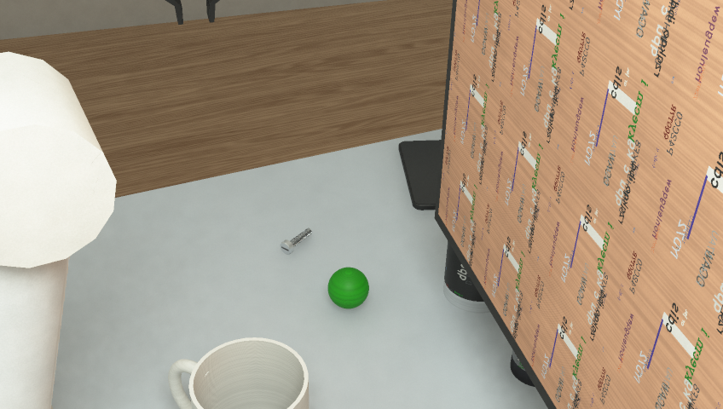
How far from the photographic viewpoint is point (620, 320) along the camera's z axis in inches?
17.29

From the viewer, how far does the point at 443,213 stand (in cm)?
69.3

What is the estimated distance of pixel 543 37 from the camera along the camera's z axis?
477mm

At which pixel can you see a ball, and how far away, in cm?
(348, 287), 77.1 cm

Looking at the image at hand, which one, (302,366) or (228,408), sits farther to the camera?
(228,408)

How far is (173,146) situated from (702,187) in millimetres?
2372

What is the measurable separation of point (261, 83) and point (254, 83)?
1.02 inches

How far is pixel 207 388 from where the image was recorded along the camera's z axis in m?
0.62

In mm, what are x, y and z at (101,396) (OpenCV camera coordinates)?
(-222, 164, 701)

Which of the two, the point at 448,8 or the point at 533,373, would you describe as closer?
the point at 533,373

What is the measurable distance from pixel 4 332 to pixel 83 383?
1.062 ft

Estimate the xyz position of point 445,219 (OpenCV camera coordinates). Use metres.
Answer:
(0.071, 0.013, 0.691)

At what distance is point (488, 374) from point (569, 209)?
29.3cm

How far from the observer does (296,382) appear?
2.060 ft

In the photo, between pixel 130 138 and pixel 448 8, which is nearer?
pixel 130 138

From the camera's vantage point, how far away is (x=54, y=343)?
43.8 cm

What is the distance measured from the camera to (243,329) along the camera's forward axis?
77.1 cm

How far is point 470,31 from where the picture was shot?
22.89 inches
